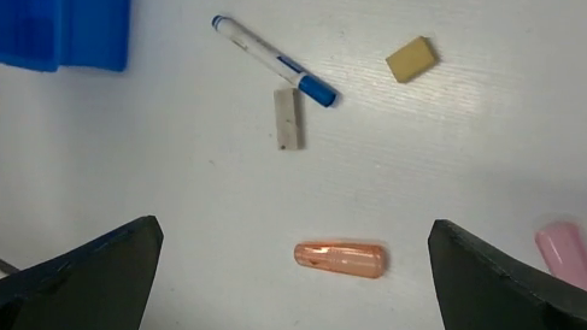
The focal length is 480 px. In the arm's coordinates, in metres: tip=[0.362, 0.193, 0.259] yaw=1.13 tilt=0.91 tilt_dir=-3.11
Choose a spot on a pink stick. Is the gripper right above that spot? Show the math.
Pink stick: pixel (568, 255)
Going straight down, the gripper lands at: (469, 168)
Error right in the image: about 0.069 m
Error up in the image: about -0.056 m
Image right, in the arm's axes = (cos(yaw), sin(yaw)) = (cos(1.13), sin(1.13)) = (0.427, 0.904)
Image up, in the arm's axes = (-sin(yaw), cos(yaw)) = (-0.904, 0.427)
Move = error right * image right + error up * image up = 0.069 * (0.427, 0.904) + (-0.056) * (-0.904, 0.427) = (0.080, 0.038) m
Goal = tip + move = (0.362, 0.193) + (0.080, 0.038) = (0.442, 0.231) m
Distance to move = sqrt(0.080^2 + 0.038^2) = 0.089 m
Lined up (within 0.02 m)? 0.089 >= 0.02, so no
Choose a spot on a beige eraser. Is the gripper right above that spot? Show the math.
Beige eraser: pixel (411, 60)
Going straight down, the gripper lands at: (469, 168)
Error right in the image: about -0.042 m
Error up in the image: about 0.081 m
Image right, in the arm's axes = (cos(yaw), sin(yaw)) = (cos(1.13), sin(1.13)) = (0.427, 0.904)
Image up, in the arm's axes = (-sin(yaw), cos(yaw)) = (-0.904, 0.427)
Move = error right * image right + error up * image up = -0.042 * (0.427, 0.904) + 0.081 * (-0.904, 0.427) = (-0.091, -0.003) m
Goal = tip + move = (0.362, 0.193) + (-0.091, -0.003) = (0.271, 0.190) m
Distance to move = sqrt((-0.091)^2 + (-0.003)^2) = 0.091 m
Lined up (within 0.02 m)? 0.091 >= 0.02, so no
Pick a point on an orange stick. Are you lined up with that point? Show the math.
Orange stick: pixel (339, 258)
Going straight down, the gripper lands at: (469, 168)
Error right in the image: about -0.103 m
Error up in the image: about -0.081 m
Image right, in the arm's axes = (cos(yaw), sin(yaw)) = (cos(1.13), sin(1.13)) = (0.427, 0.904)
Image up, in the arm's axes = (-sin(yaw), cos(yaw)) = (-0.904, 0.427)
Move = error right * image right + error up * image up = -0.103 * (0.427, 0.904) + (-0.081) * (-0.904, 0.427) = (0.029, -0.128) m
Goal = tip + move = (0.362, 0.193) + (0.029, -0.128) = (0.391, 0.065) m
Distance to move = sqrt(0.029^2 + (-0.128)^2) = 0.131 m
Lined up (within 0.02 m)? 0.131 >= 0.02, so no
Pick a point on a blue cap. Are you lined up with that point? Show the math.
Blue cap: pixel (318, 92)
Going straight down, the gripper lands at: (469, 168)
Error right in the image: about -0.120 m
Error up in the image: about 0.060 m
Image right, in the arm's axes = (cos(yaw), sin(yaw)) = (cos(1.13), sin(1.13)) = (0.427, 0.904)
Image up, in the arm's axes = (-sin(yaw), cos(yaw)) = (-0.904, 0.427)
Move = error right * image right + error up * image up = -0.120 * (0.427, 0.904) + 0.060 * (-0.904, 0.427) = (-0.105, -0.083) m
Goal = tip + move = (0.362, 0.193) + (-0.105, -0.083) = (0.257, 0.110) m
Distance to move = sqrt((-0.105)^2 + (-0.083)^2) = 0.134 m
Lined up (within 0.02 m)? 0.134 >= 0.02, so no
